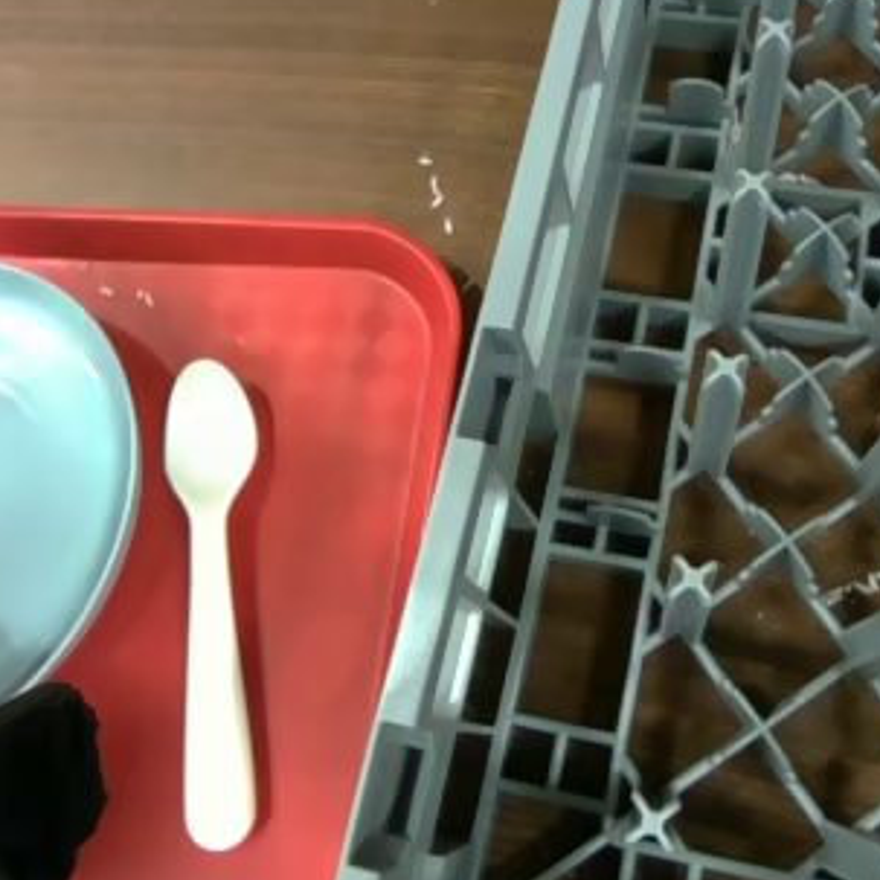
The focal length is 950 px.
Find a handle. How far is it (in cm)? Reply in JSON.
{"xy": [222, 797], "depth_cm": 28.9}
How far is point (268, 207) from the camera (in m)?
0.38
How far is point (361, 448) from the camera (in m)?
0.33
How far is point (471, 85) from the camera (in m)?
0.39
